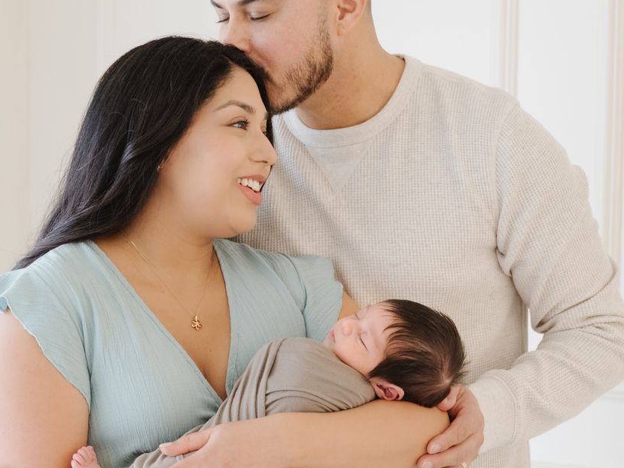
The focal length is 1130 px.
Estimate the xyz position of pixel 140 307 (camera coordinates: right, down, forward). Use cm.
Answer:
(-21, 9, 137)

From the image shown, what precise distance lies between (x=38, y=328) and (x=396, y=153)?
614 millimetres

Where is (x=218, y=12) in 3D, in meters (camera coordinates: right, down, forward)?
(-0.13, -0.32, 1.62)

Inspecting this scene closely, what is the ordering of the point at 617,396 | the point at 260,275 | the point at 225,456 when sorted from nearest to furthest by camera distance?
the point at 225,456, the point at 260,275, the point at 617,396

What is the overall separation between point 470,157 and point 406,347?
1.20ft

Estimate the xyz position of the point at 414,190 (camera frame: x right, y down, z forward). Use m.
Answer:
(0.14, -0.06, 1.63)

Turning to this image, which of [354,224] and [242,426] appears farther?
[354,224]

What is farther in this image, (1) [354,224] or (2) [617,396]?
(2) [617,396]

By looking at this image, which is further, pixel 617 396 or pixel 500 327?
pixel 617 396

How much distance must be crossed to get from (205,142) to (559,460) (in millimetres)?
1202

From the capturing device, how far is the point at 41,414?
1.26 m

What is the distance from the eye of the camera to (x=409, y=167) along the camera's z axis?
1.64 m

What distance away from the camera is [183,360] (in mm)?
1362

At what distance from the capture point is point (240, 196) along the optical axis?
4.68 feet

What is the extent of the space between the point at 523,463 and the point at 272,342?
533 mm

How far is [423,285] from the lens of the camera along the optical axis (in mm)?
1617

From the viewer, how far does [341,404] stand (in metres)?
1.36

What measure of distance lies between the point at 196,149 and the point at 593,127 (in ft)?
3.46

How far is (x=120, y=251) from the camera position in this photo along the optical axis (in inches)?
56.4

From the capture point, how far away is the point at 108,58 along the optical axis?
2598mm

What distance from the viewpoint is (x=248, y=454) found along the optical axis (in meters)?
1.27

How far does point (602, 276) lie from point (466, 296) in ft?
0.64

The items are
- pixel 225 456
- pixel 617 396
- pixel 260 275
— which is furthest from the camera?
pixel 617 396
